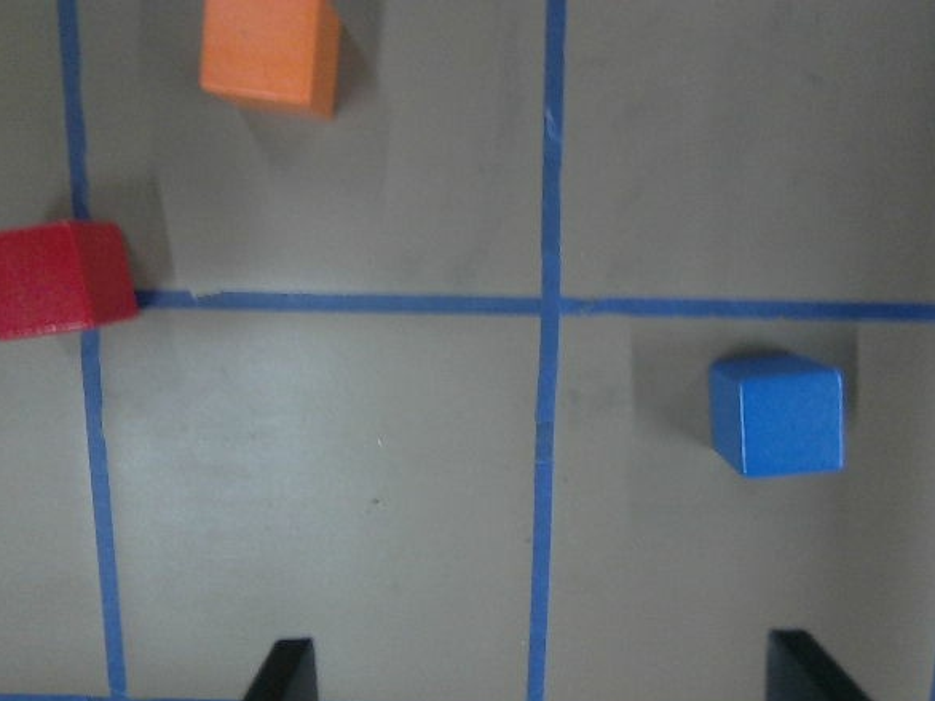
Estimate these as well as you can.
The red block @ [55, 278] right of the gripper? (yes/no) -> no
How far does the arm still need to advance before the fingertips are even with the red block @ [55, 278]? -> Around 192 millimetres to go.
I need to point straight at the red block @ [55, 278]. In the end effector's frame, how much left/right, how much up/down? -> You'd move 210 millimetres to the left and 85 millimetres up.
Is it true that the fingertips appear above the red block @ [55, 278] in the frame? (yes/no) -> No.
